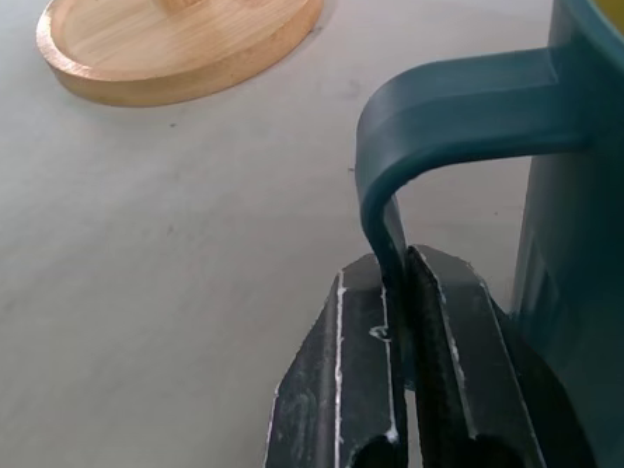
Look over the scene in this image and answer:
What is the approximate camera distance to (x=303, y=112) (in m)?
0.193

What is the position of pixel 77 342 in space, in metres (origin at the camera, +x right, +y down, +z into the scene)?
(-0.063, 0.029, 0.153)

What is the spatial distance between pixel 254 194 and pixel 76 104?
97mm

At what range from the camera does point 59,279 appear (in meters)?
0.167

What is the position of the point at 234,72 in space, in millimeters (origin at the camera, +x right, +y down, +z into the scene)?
(-29, -61, 208)

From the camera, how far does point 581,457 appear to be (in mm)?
58

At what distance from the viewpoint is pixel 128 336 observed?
0.150 m

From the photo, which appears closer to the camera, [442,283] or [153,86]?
[442,283]

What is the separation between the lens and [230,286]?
154 millimetres

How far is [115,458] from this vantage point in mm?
131

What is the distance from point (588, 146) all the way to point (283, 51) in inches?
6.76

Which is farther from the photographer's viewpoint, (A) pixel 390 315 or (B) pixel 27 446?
(B) pixel 27 446

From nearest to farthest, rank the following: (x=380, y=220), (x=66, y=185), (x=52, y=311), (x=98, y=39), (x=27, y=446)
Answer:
(x=380, y=220), (x=27, y=446), (x=52, y=311), (x=66, y=185), (x=98, y=39)

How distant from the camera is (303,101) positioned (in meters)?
0.197

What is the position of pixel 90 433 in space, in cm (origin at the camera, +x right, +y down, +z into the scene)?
(-5.3, 4.8, 13.6)

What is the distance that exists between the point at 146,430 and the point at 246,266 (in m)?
0.048

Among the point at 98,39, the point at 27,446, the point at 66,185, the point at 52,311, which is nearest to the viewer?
the point at 27,446

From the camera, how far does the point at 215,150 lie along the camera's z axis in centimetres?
19.0

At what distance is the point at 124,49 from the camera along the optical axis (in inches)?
8.77

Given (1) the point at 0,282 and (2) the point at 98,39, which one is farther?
(2) the point at 98,39

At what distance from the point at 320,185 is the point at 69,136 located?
0.104 meters

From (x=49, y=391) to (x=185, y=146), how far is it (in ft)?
0.293

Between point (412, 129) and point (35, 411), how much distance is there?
124 millimetres
